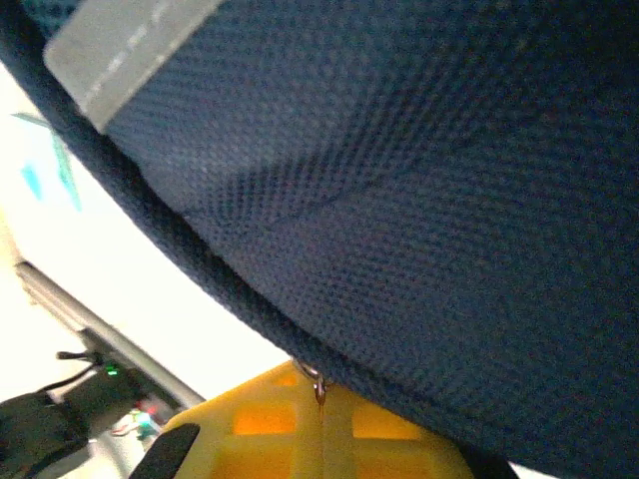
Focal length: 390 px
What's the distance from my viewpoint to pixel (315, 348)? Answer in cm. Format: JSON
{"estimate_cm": 6.9}
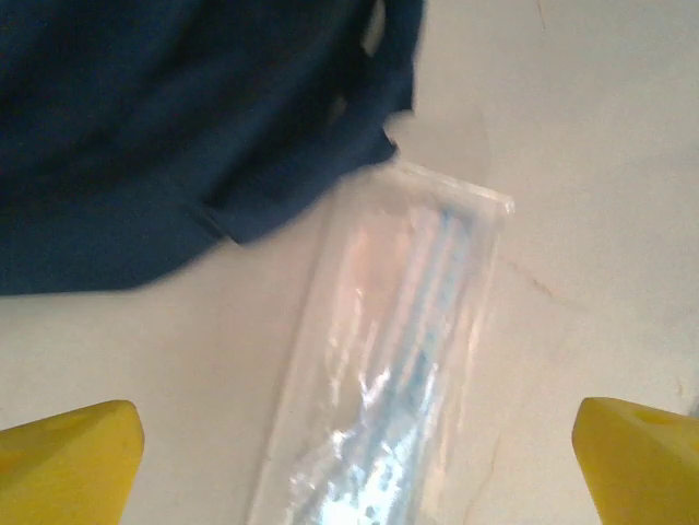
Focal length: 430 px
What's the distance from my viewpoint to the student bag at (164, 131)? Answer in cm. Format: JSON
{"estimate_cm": 13.4}
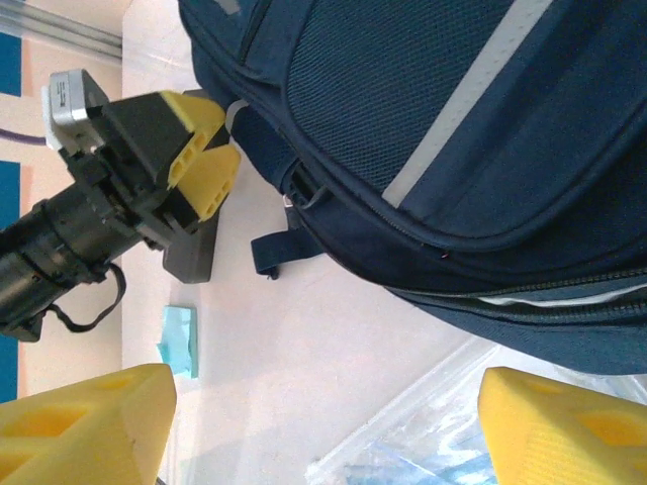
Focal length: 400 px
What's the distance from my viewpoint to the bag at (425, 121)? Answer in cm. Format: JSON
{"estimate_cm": 16.1}
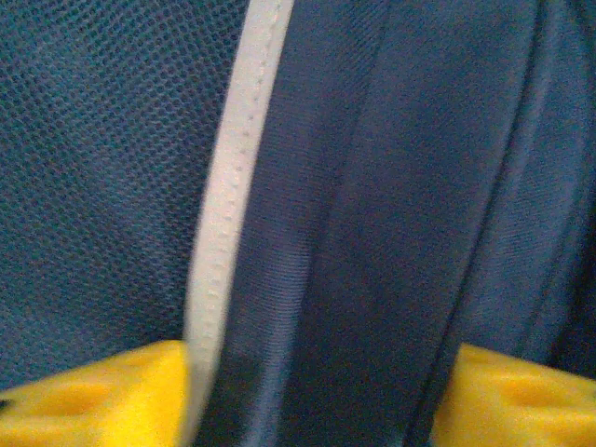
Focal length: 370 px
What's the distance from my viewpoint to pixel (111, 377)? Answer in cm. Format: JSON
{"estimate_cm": 7.2}
